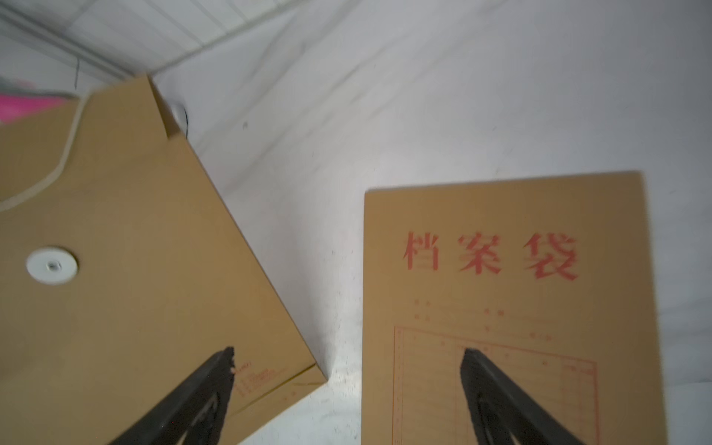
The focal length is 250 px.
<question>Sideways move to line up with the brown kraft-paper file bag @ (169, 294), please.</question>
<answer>15.3 cm to the left.</answer>
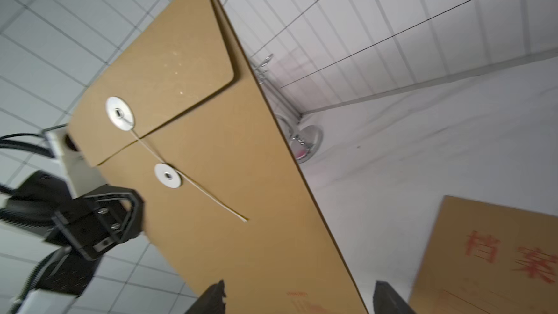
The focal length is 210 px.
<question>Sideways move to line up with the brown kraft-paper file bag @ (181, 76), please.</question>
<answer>7.1 cm to the left.</answer>
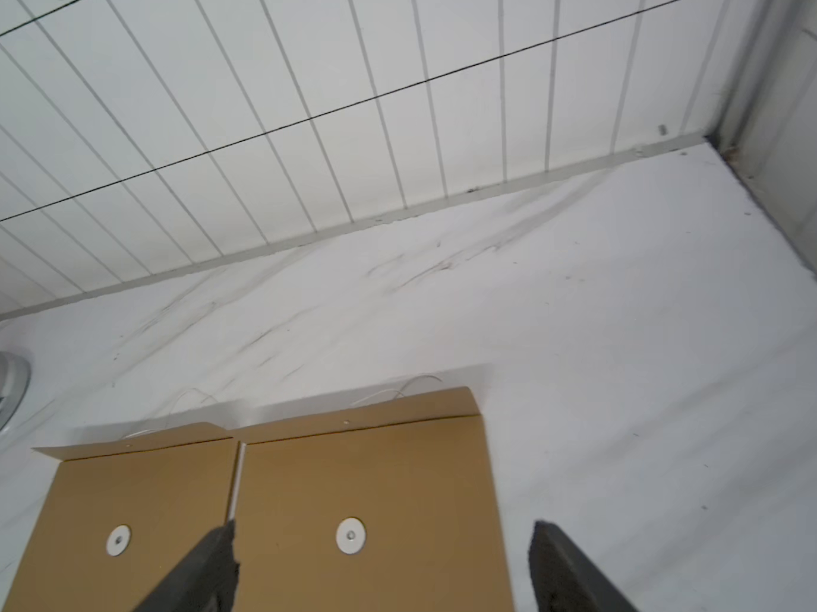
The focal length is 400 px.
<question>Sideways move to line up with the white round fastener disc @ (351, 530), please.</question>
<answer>2.8 cm to the left.</answer>
